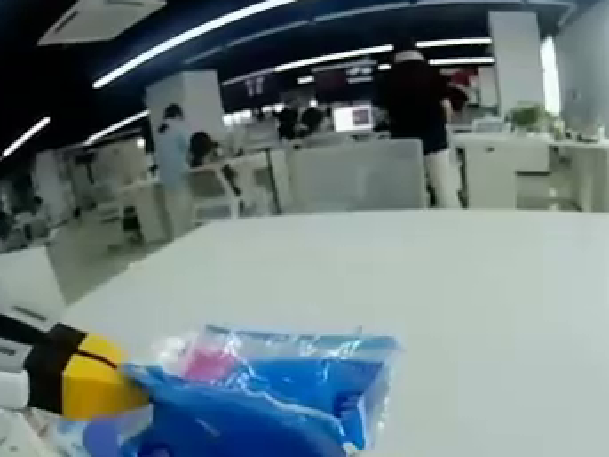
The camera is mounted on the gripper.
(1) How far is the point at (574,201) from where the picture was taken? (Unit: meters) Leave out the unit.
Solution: 3.29
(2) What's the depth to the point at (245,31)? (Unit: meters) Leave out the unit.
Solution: 4.93
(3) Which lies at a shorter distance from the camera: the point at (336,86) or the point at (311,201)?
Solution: point at (311,201)
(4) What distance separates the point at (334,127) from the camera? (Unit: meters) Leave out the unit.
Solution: 3.19
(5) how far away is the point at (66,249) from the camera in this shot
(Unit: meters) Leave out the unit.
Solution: 4.41
